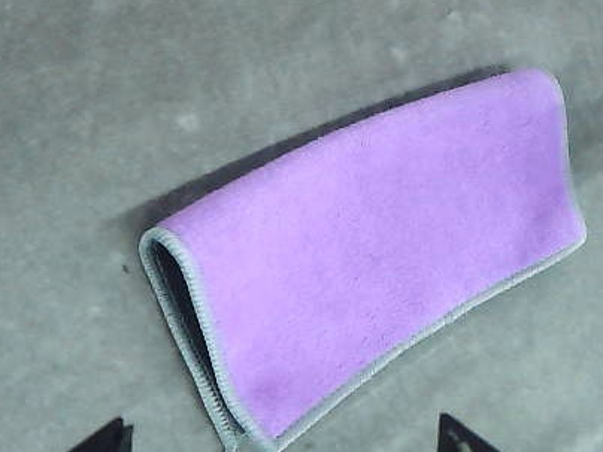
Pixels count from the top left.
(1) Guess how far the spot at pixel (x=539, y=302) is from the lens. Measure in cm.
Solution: 41.2 cm.
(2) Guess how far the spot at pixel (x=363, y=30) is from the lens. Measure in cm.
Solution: 35.9 cm.
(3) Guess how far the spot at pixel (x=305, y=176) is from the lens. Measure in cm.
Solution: 31.4 cm.
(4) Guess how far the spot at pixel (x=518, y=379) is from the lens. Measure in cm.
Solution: 39.6 cm.
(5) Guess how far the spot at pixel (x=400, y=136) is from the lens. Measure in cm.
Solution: 35.4 cm.
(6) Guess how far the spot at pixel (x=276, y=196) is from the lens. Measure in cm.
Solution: 30.4 cm.
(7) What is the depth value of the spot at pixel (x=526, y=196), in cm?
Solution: 40.5 cm.
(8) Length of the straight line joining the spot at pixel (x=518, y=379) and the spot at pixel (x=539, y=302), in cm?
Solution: 5.0 cm.
